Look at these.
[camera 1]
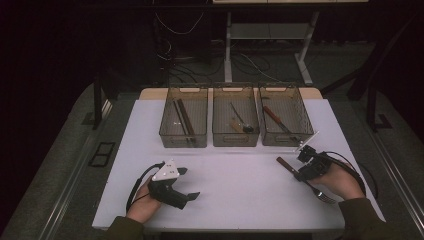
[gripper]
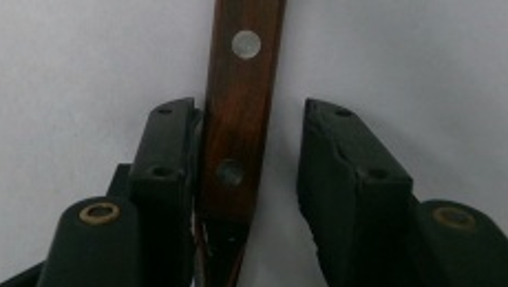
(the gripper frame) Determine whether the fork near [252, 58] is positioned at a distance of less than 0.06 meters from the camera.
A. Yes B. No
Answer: B
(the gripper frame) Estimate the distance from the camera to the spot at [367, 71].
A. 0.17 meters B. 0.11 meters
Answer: B
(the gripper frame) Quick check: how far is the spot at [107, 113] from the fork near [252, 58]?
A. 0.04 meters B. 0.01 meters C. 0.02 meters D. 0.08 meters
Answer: A
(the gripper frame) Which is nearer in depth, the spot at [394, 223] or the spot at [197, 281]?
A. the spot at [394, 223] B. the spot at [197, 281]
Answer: A
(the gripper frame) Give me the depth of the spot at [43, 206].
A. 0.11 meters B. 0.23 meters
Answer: A
